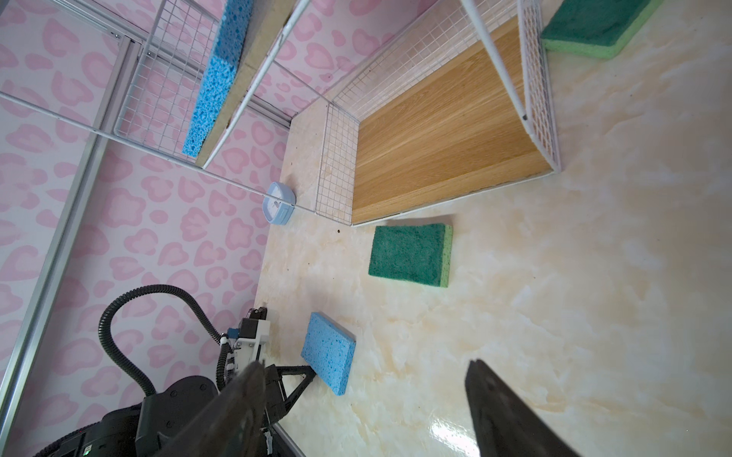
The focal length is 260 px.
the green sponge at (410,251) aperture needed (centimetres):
6.5
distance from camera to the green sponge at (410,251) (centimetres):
32.6
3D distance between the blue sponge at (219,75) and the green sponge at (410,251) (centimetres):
25.2
